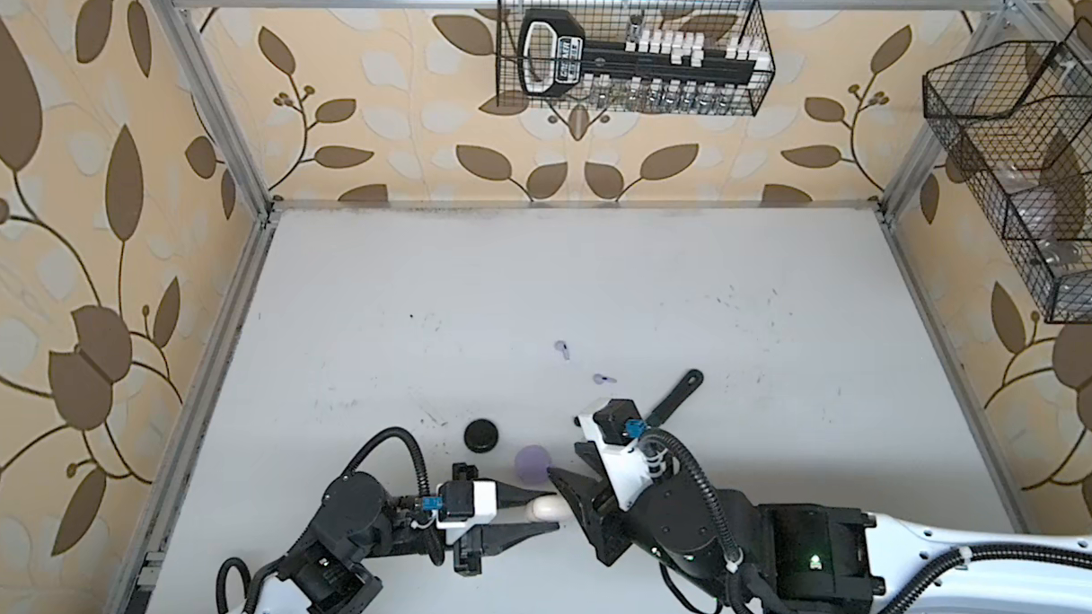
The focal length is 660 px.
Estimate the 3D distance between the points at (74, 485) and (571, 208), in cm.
85.9
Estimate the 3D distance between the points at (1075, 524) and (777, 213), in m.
0.629
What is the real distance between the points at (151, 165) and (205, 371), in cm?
33.7
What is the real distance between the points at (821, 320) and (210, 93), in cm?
104.3
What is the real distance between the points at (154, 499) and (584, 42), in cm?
85.9
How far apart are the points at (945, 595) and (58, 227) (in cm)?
91.6
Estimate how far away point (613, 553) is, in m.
0.584
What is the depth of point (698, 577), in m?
0.459
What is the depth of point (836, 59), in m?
1.027
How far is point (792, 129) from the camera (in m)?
1.129
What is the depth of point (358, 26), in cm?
99.2
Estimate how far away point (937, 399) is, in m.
0.989
